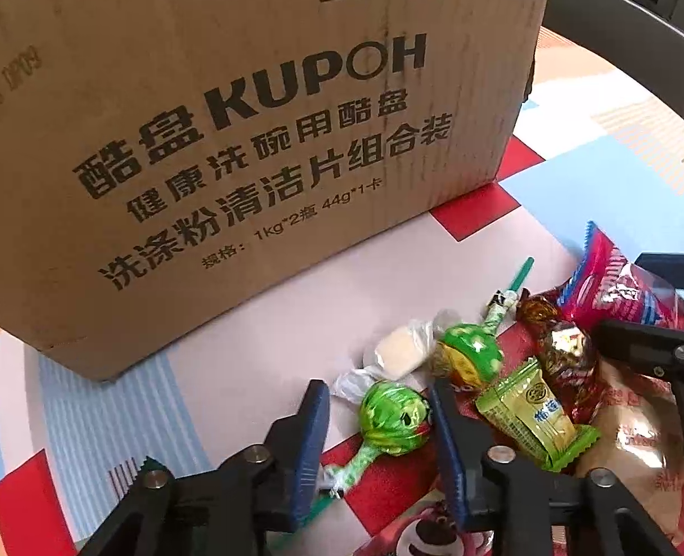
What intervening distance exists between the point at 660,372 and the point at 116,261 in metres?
0.187

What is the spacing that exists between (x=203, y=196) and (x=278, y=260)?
1.88 inches

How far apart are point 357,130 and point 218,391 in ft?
0.368

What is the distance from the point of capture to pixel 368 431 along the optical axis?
4.08 inches

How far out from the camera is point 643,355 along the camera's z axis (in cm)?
8.7

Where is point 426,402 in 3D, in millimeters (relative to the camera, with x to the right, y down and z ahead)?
(27, 41, 106)

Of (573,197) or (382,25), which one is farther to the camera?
(573,197)

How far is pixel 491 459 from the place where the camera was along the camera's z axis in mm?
70

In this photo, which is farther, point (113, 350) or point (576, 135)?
point (576, 135)

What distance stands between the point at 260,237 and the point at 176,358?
0.071m

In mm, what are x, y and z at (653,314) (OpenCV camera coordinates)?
(125, 12, 97)

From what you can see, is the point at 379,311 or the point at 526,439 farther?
the point at 379,311

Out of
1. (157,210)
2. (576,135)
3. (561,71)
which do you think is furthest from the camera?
(561,71)

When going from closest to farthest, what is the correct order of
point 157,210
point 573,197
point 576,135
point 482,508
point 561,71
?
point 482,508
point 157,210
point 573,197
point 576,135
point 561,71

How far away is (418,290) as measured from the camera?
0.146 metres

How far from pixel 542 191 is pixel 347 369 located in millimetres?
147

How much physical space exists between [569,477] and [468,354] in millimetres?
57

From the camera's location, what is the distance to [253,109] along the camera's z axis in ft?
0.265

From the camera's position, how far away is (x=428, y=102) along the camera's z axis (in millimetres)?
105

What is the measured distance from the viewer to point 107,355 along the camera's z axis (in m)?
0.120

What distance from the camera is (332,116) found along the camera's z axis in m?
0.094

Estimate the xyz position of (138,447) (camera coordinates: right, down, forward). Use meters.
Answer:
(-0.093, 0.072, 0.121)

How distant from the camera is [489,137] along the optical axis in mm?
135
